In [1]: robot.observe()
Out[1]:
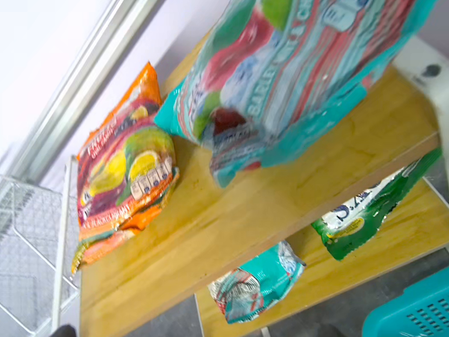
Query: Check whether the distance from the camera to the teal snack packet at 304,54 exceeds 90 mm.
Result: yes
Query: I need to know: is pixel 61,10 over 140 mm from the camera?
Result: yes
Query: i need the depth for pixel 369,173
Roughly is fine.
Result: roughly 140 mm
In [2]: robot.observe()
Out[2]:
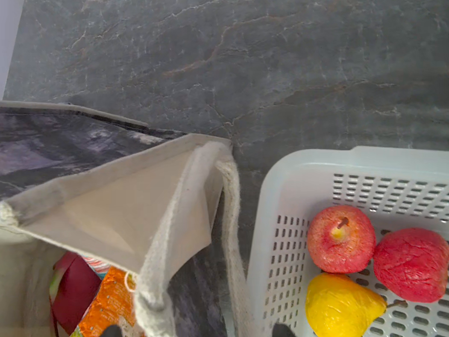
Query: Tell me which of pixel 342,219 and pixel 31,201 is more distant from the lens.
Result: pixel 342,219
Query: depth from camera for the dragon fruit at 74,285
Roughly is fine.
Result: roughly 283 mm
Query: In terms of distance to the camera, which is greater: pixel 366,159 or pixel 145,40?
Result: pixel 145,40
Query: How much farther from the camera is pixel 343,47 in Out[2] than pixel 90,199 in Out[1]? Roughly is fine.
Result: 101 mm
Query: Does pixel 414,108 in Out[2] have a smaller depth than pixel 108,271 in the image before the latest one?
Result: no
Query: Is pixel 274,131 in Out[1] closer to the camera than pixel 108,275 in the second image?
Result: yes
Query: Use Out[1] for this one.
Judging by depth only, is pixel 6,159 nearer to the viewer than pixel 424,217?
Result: no
